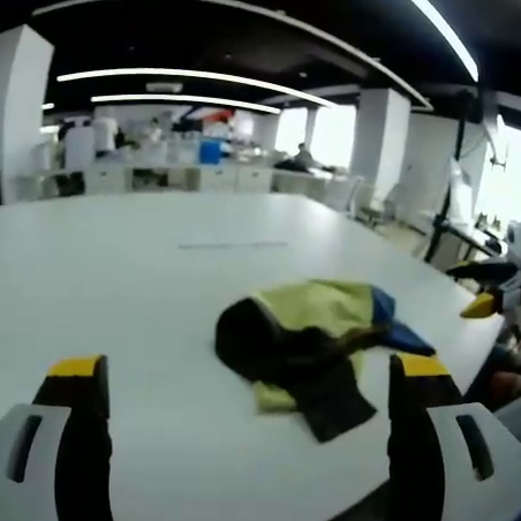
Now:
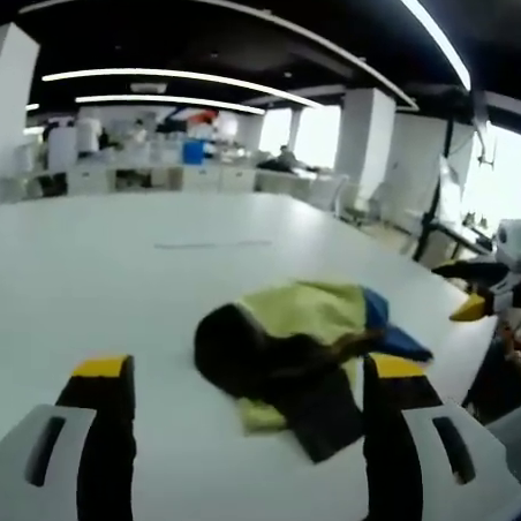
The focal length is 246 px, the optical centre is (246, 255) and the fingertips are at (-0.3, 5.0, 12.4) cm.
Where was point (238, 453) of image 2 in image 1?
[251, 432]
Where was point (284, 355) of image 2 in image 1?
[296, 346]
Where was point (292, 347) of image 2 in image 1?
[304, 338]
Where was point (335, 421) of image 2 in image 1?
[347, 410]
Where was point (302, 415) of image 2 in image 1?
[313, 401]
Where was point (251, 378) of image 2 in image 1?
[267, 365]
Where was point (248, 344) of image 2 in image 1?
[266, 335]
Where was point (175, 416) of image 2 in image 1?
[195, 398]
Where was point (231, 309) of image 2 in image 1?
[249, 303]
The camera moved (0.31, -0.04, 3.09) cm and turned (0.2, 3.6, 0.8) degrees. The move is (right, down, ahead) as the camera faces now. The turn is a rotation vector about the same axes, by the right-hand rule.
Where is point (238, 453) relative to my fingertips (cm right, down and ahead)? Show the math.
Same point in image 1: (251, 432)
Lens distortion: too large to triangulate
Estimated depth ≈ 16.5 cm
Right of the camera ≈ -0.8 cm
Down from the camera ≈ 17.6 cm
Offset = (right, down, depth) − fingertips = (-0.8, 17.6, 16.5) − (-0.3, 5.0, 12.4) = (-0.5, 12.6, 4.1) cm
Would the fingertips close on that exact spot? no
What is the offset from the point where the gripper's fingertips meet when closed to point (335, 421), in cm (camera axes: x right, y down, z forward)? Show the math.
Same point in image 1: (347, 410)
Lens distortion: too large to triangulate
Estimated depth ≈ 19.6 cm
Right of the camera ≈ 9.1 cm
Down from the camera ≈ 17.0 cm
Offset = (right, down, depth) − fingertips = (9.1, 17.0, 19.6) − (-0.3, 5.0, 12.4) = (9.4, 12.0, 7.2) cm
Would the fingertips close on that exact spot? no
